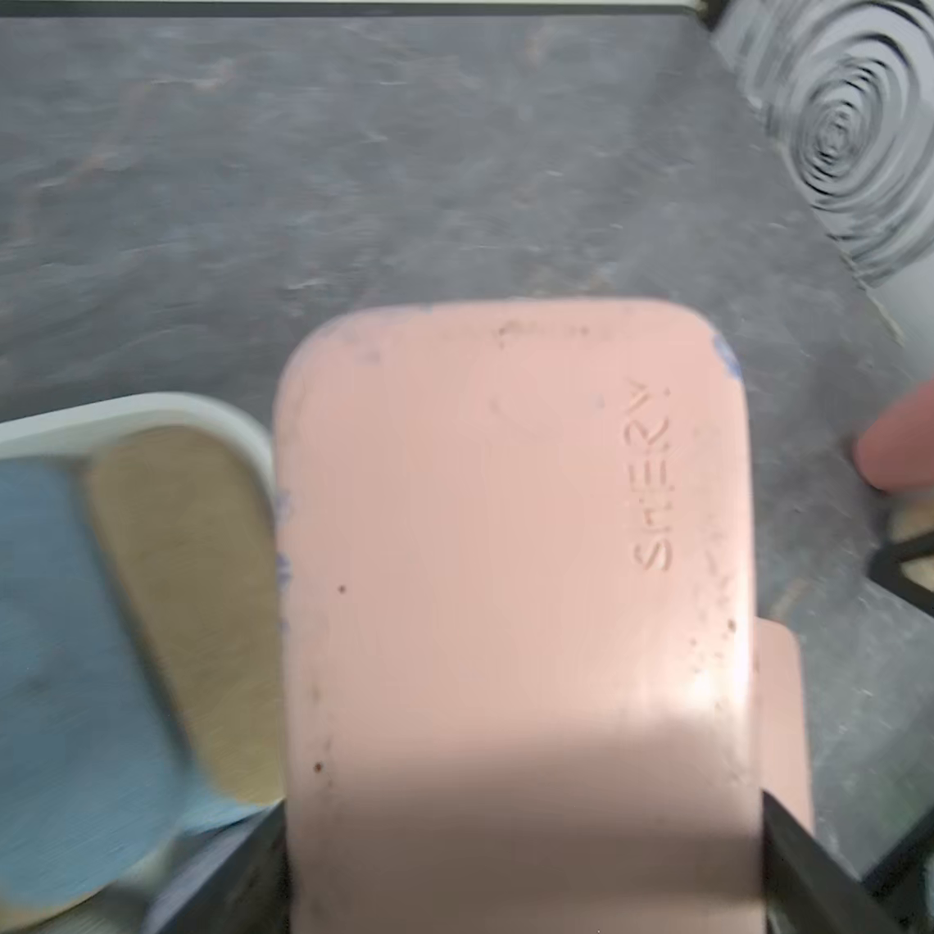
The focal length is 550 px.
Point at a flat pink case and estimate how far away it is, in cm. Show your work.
Position in the image: (516, 597)
Opposite edges: (286, 653), (758, 637)
Size in the image = sqrt((758 - 286)**2 + (653 - 637)**2) = 472 px
True size ~ 5.9 cm
Depth = focal length * true size / size in the image = 550 * 5.9 / 472 = 6.9 cm
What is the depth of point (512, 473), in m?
0.068
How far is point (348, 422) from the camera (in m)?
0.068
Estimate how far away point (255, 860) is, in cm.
7.4
